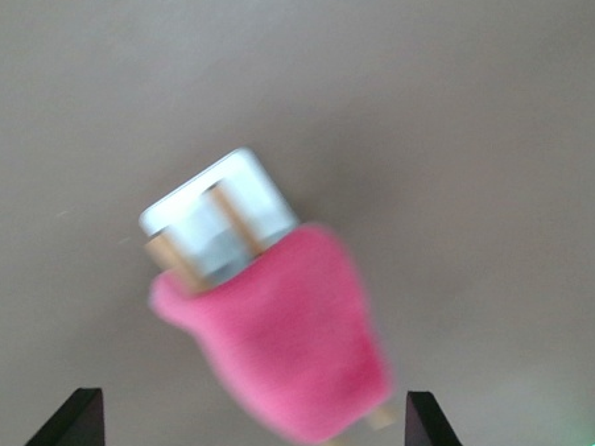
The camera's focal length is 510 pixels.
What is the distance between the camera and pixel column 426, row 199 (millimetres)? 468 millimetres
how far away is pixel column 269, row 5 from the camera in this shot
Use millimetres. 400 millimetres
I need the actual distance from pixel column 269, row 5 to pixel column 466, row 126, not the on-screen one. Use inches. 7.9 inches
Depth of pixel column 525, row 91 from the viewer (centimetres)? 45.2 centimetres
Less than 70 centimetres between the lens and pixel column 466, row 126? yes
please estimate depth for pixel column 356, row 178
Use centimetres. 45.2 centimetres
